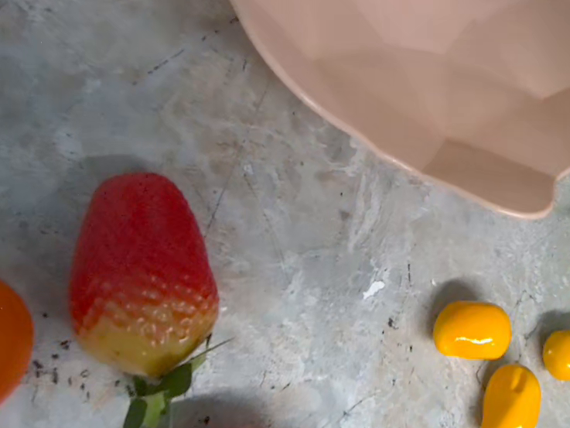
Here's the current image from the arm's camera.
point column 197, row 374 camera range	0.20 meters
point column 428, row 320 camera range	0.23 meters
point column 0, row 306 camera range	0.17 meters
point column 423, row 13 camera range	0.25 meters
